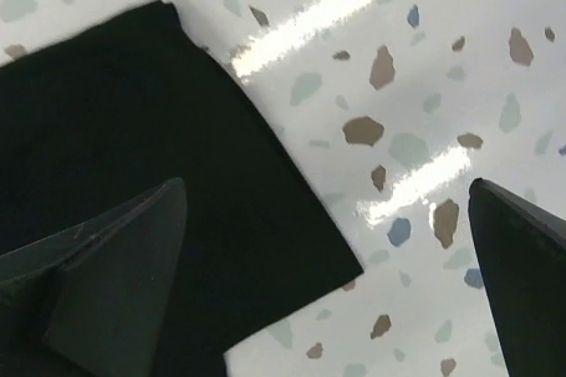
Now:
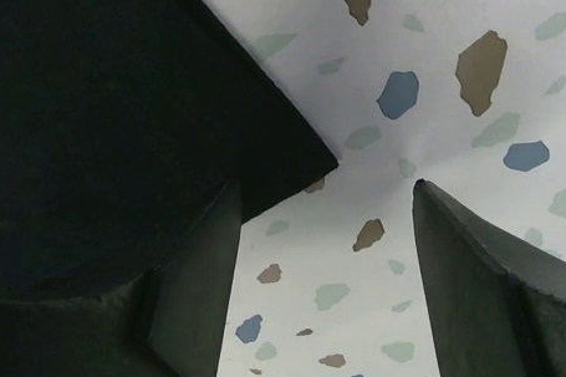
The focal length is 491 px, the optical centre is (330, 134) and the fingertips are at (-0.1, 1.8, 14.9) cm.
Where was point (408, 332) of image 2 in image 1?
out of view
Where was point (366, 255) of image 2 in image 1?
[378, 343]
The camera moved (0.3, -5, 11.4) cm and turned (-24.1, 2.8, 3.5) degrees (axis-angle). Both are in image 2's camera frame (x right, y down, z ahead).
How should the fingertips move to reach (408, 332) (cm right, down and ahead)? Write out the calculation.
Match in image 1: out of view, so can't triangulate
Depth by eye ≈ 19.8 cm
Right of the camera = (x - centre x) · depth / focal length = (408 - 330) · 19.8 / 491 = 3.1 cm
Down from the camera = (y - centre y) · depth / focal length = (332 - 134) · 19.8 / 491 = 8.0 cm
From the fingertips = (right, down, depth) - fingertips = (3.1, 8.0, 19.8) - (-0.1, 1.8, 14.9) = (3.2, 6.2, 4.9) cm
Between the fingers? no
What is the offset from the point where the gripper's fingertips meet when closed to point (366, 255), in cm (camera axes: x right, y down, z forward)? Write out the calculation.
Match in image 1: (378, 343)
Lens distortion: small
Without the rotation = (378, 343) rotated by (24.1, -2.8, -3.5) degrees = (356, 123)
Parallax in y = 123 - 255 = -132 px
Pixels from centre = 123 - 134 = -11 px
Depth = (focal length · move down - pixels from centre · move ahead) / parallax = (491 · (-5) - (-11) · 11.4) / (-132) = (-2455 - (-125.4)) / (-132) = -2329.6 / (-132) = 17.6 cm
Right of the camera = (x - centre x) · depth / focal length = (366 - 330) · 17.6 / 491 = 1.3 cm
Down from the camera = (y - centre y) · depth / focal length = (255 - 134) · 17.6 / 491 = 4.3 cm
From the fingertips = (right, down, depth) - fingertips = (1.3, 4.3, 17.6) - (-0.1, 1.8, 14.9) = (1.4, 2.5, 2.7) cm
Between the fingers? no
